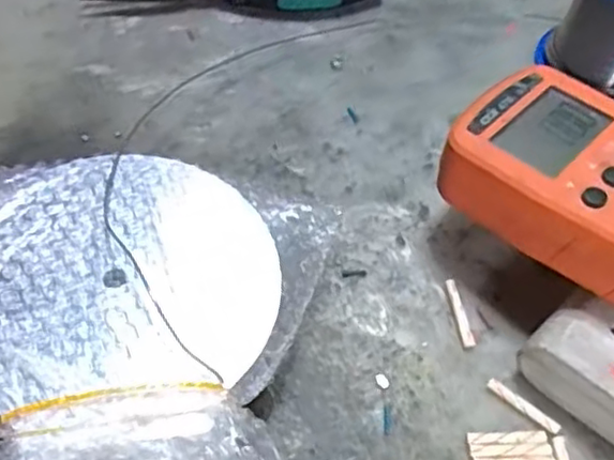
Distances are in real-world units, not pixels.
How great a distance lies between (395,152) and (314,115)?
0.044 meters

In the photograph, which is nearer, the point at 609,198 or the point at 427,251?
the point at 609,198

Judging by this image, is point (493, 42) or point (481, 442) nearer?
point (481, 442)

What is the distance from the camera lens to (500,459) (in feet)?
0.817

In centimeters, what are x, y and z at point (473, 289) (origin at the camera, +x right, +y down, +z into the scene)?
(7.0, 2.5, 29.3)

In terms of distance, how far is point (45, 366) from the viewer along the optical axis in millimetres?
221

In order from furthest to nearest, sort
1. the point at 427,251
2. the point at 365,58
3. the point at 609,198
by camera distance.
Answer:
the point at 365,58
the point at 427,251
the point at 609,198

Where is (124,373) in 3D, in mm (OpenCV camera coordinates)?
(-59, 47, 222)

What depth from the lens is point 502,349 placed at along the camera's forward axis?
0.278m

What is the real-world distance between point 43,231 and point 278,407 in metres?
0.108

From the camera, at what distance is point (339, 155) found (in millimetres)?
332

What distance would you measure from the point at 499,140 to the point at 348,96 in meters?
0.108

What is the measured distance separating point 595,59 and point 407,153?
0.362ft

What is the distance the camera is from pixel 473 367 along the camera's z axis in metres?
0.272

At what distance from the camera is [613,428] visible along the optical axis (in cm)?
24.7

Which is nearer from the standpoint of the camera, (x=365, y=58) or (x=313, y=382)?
(x=313, y=382)

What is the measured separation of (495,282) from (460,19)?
0.171 m

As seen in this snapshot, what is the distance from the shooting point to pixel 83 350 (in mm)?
224

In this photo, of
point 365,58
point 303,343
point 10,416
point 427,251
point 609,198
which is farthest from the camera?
point 365,58

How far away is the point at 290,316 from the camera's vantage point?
0.247 m

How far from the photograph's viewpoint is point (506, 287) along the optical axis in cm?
29.7

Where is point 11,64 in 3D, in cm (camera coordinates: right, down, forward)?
(-14.5, -8.0, 34.4)

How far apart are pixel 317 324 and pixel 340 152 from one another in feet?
0.307
